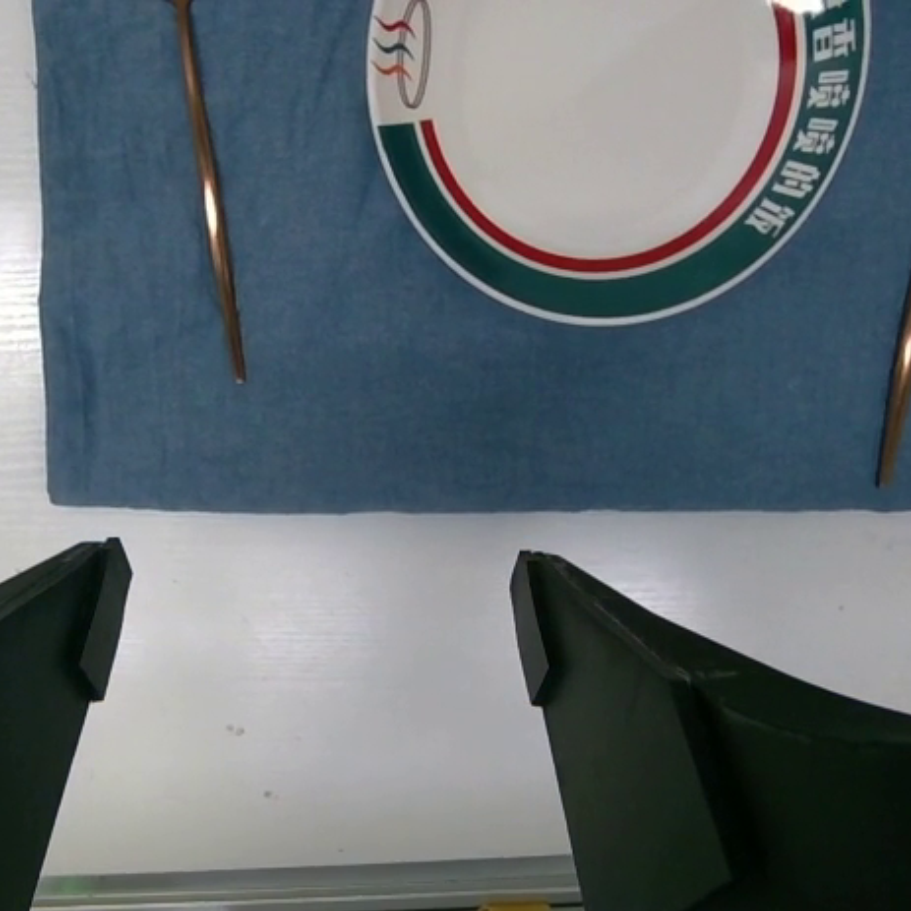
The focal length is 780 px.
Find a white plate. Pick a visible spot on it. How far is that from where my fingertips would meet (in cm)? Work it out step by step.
Where the fingertips would meet: pixel (314, 566), depth ~ 14.9 cm
White plate: pixel (603, 158), depth ~ 32.6 cm
Ahead = object depth - fingertip depth = 32.6 - 14.9 = 17.7 cm
Right of the fingertips ~ 11.5 cm
Down from the fingertips ~ -15.3 cm
Straight-line distance = sqrt(ahead**2 + right**2 + down**2) = sqrt(17.7**2 + 11.5**2 + (-15.3)**2) = 26.1 cm
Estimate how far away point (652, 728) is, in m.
0.09
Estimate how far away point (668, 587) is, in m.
0.38
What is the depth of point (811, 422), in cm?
35.4
